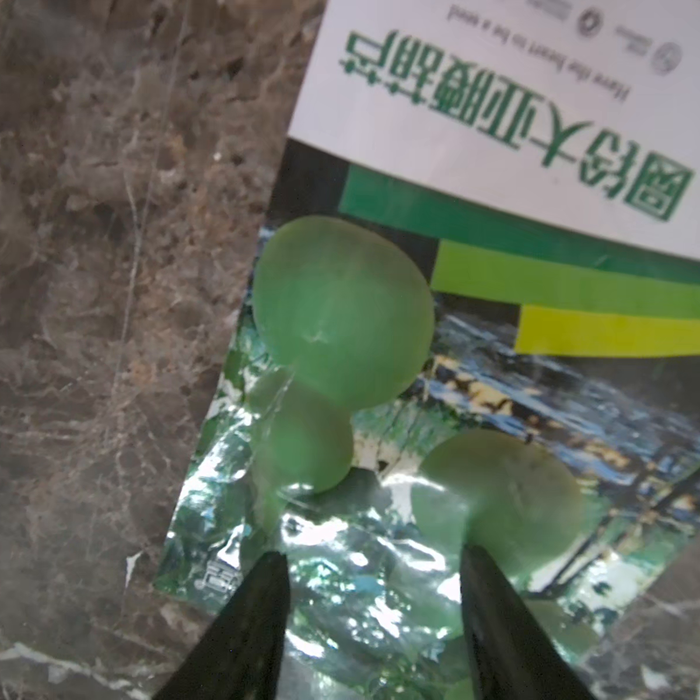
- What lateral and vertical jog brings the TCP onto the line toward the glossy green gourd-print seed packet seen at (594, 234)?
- Right: 43 mm; up: 72 mm
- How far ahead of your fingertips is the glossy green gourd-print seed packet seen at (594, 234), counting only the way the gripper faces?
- Roughly 15 mm
